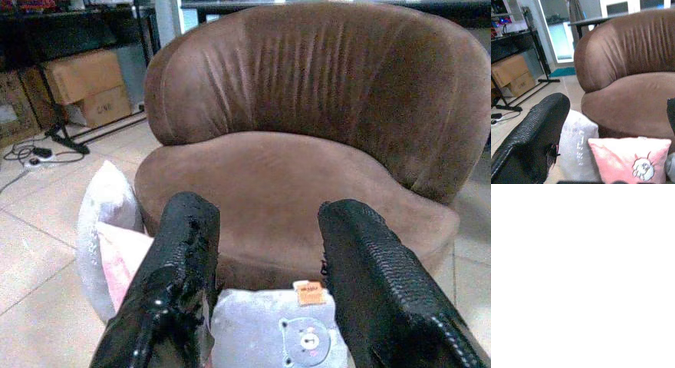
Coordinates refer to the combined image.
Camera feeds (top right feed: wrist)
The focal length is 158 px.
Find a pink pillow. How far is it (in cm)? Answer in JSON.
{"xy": [632, 160], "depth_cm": 53.9}
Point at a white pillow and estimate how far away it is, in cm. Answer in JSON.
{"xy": [577, 145], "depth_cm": 64.9}
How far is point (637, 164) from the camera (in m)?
0.535
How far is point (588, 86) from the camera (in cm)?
88.6
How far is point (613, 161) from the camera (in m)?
0.558
